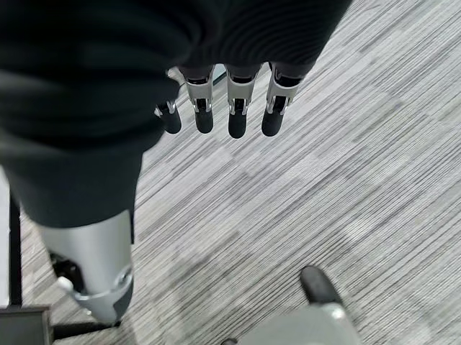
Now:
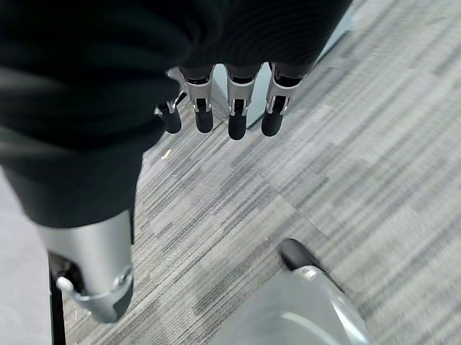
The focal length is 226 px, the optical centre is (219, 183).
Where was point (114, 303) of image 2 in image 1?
on the gripper
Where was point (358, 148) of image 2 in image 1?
[293, 115]
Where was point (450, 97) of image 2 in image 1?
[369, 79]
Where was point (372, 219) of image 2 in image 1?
[292, 171]
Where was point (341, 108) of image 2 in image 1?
hidden
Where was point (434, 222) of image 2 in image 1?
[335, 174]
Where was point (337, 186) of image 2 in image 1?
[272, 145]
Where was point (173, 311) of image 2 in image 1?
hidden
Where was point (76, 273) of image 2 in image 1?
on the gripper
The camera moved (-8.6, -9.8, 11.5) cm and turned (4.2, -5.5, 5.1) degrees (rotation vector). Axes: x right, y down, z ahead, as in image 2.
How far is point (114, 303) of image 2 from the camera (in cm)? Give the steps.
Match in image 1: it moves with the camera, so can't triangulate
Depth by eye ≈ 8.2 cm
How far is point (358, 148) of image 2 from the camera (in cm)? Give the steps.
Match in image 1: (293, 115)
Lens distortion: small
With the camera's turn undone = (293, 115) rotated by (-4.2, 5.5, -5.1) degrees = (310, 123)
Disparity in x = 310 − 358 = -48 px
Pixels from centre = 310 − 219 = 91 px
Depth = (focal length × move right − pixels from centre × move ahead) ÷ disparity = (226 × (-8.6) − 91 × 11.5) ÷ (-48) = (-1943.6 − 1046.5) ÷ (-48) = -2990.1 ÷ (-48) = 62.3 cm
